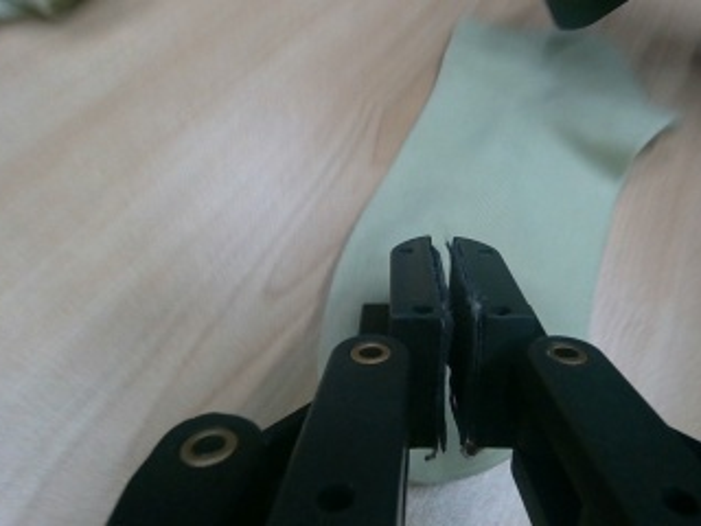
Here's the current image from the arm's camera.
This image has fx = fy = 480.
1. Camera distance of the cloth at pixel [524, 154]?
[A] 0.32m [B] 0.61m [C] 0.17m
C
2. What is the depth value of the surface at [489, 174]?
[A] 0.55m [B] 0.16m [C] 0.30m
B
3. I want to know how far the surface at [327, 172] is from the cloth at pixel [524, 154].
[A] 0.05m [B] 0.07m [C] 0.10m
B
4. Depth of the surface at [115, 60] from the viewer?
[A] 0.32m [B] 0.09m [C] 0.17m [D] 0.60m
C
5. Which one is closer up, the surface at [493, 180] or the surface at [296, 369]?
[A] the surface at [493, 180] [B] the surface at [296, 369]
B
